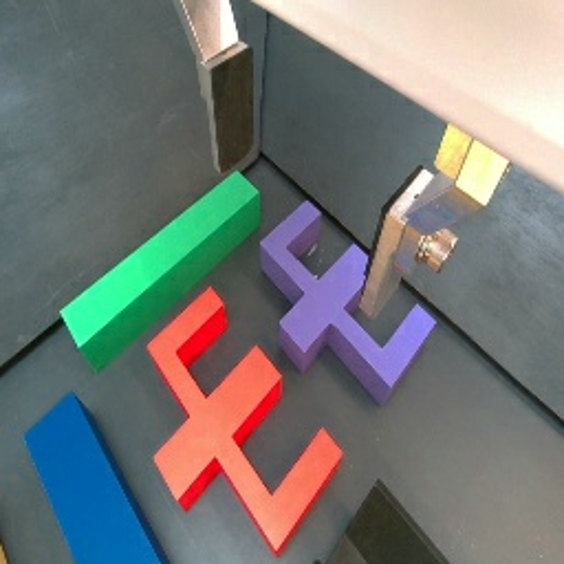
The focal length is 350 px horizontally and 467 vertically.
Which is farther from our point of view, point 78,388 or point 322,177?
point 322,177

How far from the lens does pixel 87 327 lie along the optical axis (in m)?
0.286

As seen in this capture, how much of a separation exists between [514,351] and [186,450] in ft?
0.916

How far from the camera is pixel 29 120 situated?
302mm

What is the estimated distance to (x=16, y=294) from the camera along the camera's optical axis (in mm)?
302

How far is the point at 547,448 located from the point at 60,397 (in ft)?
1.339

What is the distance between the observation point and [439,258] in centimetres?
12.0

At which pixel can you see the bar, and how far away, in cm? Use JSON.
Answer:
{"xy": [161, 267], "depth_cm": 31.5}

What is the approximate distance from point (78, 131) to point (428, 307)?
0.360 meters

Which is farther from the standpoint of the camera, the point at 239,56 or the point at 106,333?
the point at 106,333

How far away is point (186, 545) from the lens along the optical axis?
9.66 inches

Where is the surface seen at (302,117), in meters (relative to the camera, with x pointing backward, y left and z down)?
(-0.404, -0.032, -0.147)

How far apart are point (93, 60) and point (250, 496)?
1.062ft

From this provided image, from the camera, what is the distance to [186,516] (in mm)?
254

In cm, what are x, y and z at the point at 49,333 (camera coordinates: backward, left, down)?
(-32.5, 21.4, 3.5)

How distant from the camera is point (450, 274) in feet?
1.059

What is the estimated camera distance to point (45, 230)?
31.3 cm

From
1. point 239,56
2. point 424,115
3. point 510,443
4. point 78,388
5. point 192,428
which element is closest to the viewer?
point 239,56
